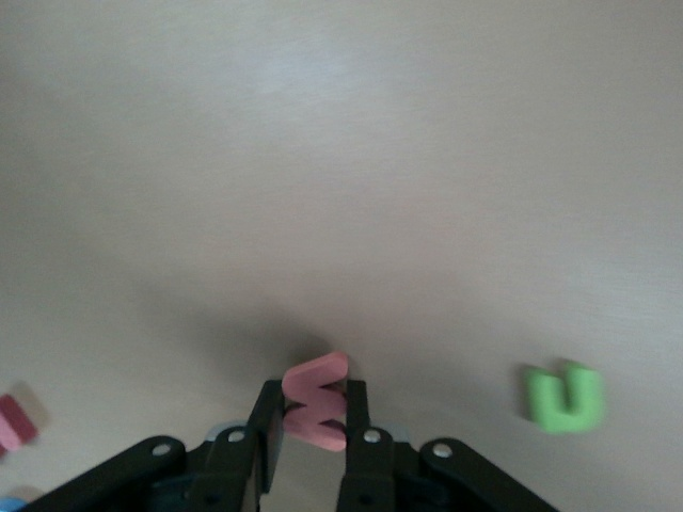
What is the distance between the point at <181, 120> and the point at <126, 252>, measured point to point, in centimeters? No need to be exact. roughly 6 centimeters
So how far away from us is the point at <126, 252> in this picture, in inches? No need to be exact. roughly 6 inches
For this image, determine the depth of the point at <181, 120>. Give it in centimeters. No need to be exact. roughly 16 centimeters
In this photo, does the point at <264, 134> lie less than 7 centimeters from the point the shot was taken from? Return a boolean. false
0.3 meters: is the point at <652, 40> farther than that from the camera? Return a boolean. false
